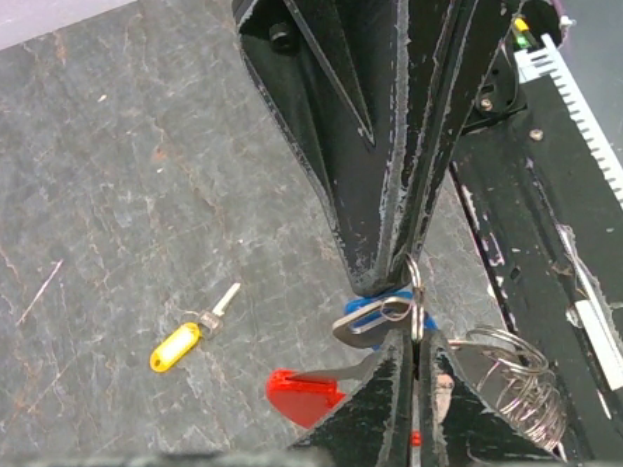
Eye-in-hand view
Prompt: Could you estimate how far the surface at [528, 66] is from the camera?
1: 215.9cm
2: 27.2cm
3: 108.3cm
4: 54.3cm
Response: 4

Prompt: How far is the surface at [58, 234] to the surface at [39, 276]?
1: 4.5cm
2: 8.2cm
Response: 1

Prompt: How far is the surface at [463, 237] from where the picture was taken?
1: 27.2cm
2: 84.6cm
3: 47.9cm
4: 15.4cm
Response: 3

